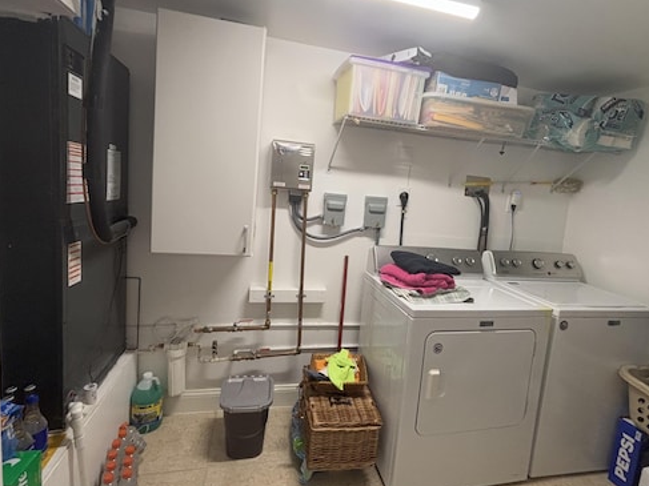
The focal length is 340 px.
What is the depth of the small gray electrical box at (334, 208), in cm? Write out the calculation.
Edge pixels: (334, 193), (334, 227)
Physical size ≈ 22.6 cm
Apparent size = 227 − 193 = 34 px
Depth = focal length × physical size / apparent size = 340 × 22.6 / 34 = 226.0 cm
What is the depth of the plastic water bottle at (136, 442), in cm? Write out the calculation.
Edge pixels: (129, 425), (140, 454)
Physical size ≈ 16.7 cm
Apparent size = √((140 − 129)² + (454 − 425)²) = 31 px
Depth = focal length × physical size / apparent size = 340 × 16.7 / 31 = 183.2 cm
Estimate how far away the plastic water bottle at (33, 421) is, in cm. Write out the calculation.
Edge pixels: (25, 393), (45, 450)
Physical size ≈ 21.7 cm
Apparent size = √((45 − 25)² + (450 − 393)²) = 60 px
Depth = focal length × physical size / apparent size = 340 × 21.7 / 60 = 123.0 cm
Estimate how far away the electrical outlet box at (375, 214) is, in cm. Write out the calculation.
Edge pixels: (375, 196), (375, 229)
Physical size ≈ 22.3 cm
Apparent size = 229 − 196 = 33 px
Depth = focal length × physical size / apparent size = 340 × 22.3 / 33 = 229.8 cm
